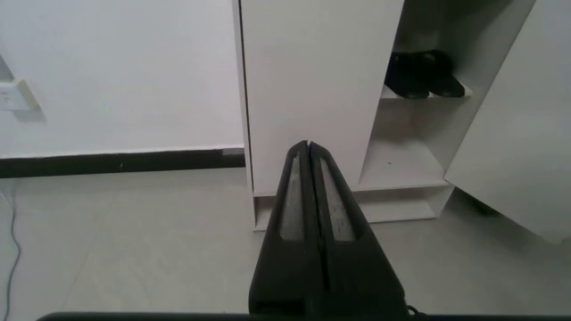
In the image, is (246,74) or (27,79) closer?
(246,74)

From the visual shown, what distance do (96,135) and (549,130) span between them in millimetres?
1006

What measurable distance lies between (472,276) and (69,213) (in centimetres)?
101.4

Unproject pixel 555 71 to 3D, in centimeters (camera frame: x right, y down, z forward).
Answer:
(43.0, -14.7, 46.2)

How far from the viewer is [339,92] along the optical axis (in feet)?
1.621

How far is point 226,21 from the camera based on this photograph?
64.0cm

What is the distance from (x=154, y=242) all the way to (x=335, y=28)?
61.8cm

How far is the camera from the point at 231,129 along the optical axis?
2.694 ft

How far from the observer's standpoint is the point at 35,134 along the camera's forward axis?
76.8cm

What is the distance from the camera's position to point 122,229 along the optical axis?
734 mm

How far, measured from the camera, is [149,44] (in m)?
0.657

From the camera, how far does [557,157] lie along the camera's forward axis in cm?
50.3

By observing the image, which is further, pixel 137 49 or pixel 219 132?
pixel 219 132

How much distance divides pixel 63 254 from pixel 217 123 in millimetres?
482

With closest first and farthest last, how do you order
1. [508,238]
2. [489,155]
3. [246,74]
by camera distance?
[246,74]
[489,155]
[508,238]

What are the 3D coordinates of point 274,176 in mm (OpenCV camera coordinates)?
(-21, 26, 598)

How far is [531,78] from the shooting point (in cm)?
48.6

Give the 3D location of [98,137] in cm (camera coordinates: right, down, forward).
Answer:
(-50.8, -7.2, 79.4)

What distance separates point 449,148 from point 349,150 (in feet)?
0.913

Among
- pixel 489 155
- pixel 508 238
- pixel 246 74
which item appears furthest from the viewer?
pixel 508 238

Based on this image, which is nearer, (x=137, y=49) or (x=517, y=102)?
(x=517, y=102)

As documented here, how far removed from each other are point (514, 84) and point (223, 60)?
1.930ft

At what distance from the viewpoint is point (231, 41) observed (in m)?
0.669
